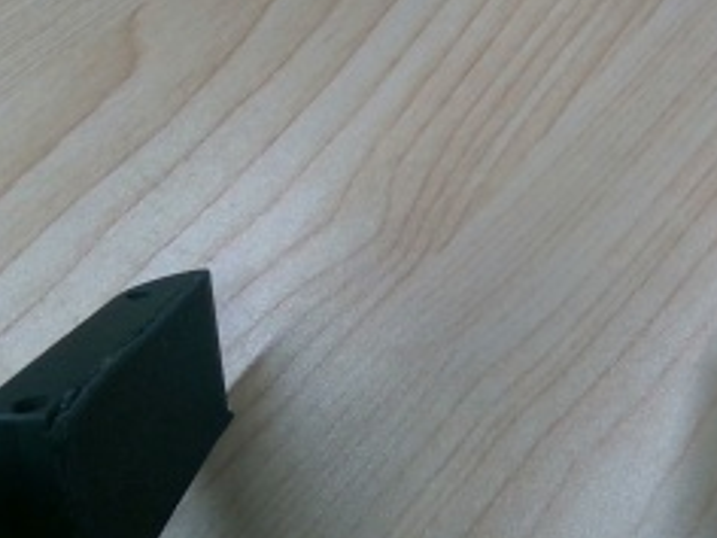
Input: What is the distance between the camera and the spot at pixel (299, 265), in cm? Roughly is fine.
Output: 11 cm.
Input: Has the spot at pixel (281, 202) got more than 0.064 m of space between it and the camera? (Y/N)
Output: Y
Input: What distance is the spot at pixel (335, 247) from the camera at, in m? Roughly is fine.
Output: Looks like 0.12 m.
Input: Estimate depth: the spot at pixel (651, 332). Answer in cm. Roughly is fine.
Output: Somewhere near 10 cm.
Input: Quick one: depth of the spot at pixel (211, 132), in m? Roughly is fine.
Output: It's about 0.13 m away.
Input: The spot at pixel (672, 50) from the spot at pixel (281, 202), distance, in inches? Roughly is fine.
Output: I'd say 3 in.
